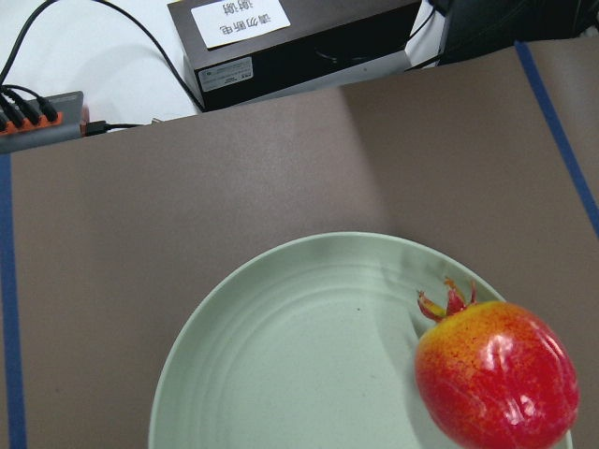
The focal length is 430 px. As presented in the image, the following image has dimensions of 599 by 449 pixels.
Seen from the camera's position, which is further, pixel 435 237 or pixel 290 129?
pixel 290 129

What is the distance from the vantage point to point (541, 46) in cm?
36.0

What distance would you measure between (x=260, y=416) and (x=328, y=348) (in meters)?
0.057

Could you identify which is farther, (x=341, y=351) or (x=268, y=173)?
(x=268, y=173)

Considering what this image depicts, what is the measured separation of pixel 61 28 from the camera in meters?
0.448

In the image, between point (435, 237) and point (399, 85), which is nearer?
point (435, 237)

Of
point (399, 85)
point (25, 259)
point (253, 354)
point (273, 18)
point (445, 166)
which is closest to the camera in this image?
point (253, 354)

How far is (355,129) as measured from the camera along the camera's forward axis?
32.7cm

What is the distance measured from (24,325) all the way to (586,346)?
0.363 meters

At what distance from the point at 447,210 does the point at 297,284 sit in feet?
0.402

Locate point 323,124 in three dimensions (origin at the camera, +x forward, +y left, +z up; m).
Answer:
(0.327, -0.018, 0.074)

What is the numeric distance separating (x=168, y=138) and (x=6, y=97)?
0.201 metres

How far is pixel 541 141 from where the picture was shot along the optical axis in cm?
33.0

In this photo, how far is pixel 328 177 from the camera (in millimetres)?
314

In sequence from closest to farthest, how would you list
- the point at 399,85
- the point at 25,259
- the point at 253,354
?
the point at 253,354, the point at 25,259, the point at 399,85

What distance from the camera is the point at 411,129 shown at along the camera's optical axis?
12.95 inches

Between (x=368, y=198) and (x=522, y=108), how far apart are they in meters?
0.149

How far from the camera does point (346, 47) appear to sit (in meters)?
0.424

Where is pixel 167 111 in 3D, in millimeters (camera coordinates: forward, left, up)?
(432, 133, 111)

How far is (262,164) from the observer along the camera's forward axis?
0.315 metres

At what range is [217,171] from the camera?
1.022 ft

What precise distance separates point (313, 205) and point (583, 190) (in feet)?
0.659

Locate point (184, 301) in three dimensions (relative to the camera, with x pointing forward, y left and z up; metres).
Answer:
(0.281, 0.075, -0.051)
